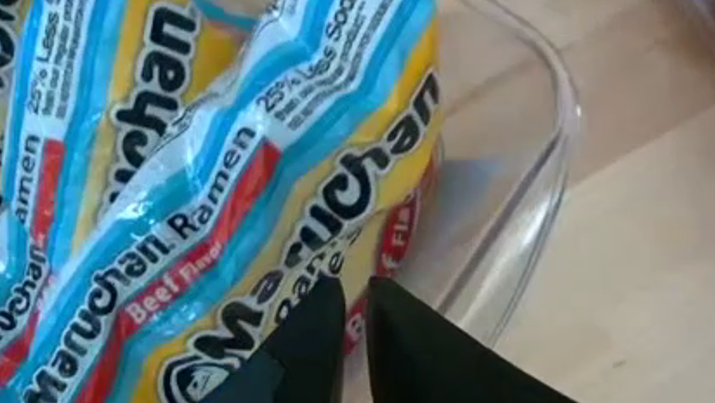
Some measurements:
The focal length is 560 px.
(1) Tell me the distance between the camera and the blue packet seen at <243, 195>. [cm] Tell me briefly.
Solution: About 10.9 centimetres.
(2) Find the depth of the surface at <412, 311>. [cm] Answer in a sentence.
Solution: It's about 9.0 centimetres away.
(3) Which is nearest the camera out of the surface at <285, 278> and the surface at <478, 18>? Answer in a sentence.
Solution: It looks like the surface at <285, 278> is nearer.
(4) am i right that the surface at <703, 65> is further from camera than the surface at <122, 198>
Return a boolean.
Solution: True
